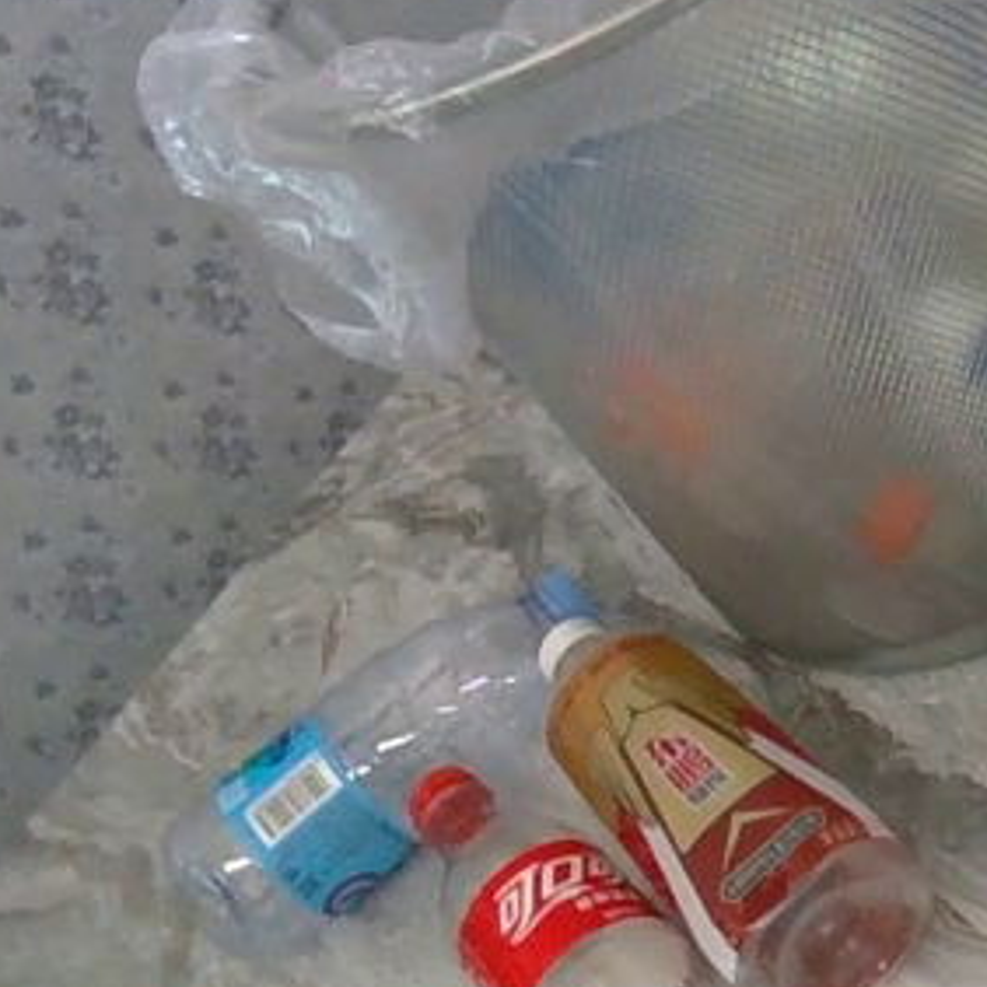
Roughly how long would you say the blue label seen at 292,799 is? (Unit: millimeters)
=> About 72 millimeters, I think.
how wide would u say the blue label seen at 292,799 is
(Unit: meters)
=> Approximately 0.046 meters.
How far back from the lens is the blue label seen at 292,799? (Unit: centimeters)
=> The depth is 52.1 centimeters.
